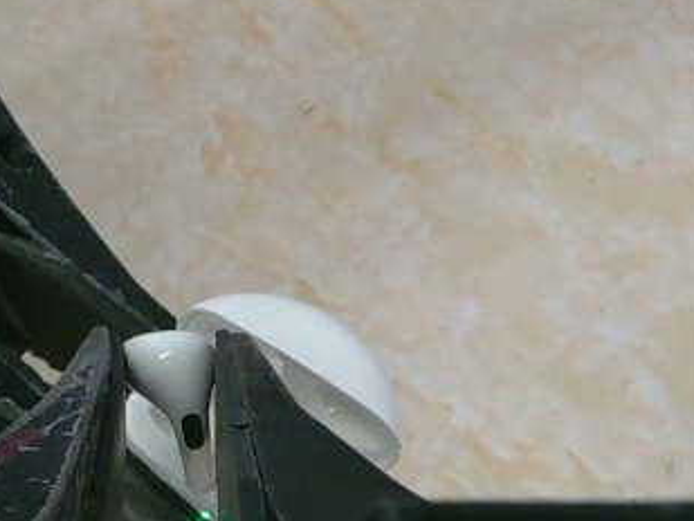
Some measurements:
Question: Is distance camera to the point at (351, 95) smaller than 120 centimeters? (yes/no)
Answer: yes

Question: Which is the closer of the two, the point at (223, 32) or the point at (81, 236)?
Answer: point at (81, 236)

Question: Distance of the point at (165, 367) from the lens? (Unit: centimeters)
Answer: 13.7

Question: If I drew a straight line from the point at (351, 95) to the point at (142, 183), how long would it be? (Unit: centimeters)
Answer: 13.8

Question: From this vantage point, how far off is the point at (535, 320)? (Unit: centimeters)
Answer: 46.0

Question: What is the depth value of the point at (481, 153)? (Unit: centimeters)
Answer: 51.6

